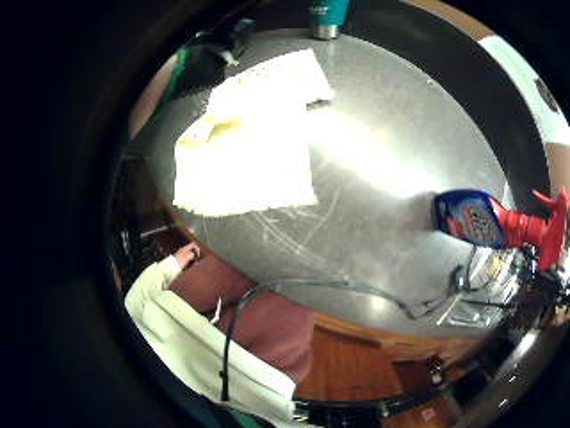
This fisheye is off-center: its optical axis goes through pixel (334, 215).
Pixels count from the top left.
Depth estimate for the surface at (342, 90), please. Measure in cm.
21.0 cm
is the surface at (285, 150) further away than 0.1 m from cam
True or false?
True
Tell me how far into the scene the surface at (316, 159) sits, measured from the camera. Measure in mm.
229 mm
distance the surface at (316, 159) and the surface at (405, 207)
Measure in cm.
17.5 cm
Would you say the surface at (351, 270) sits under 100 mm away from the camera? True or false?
False
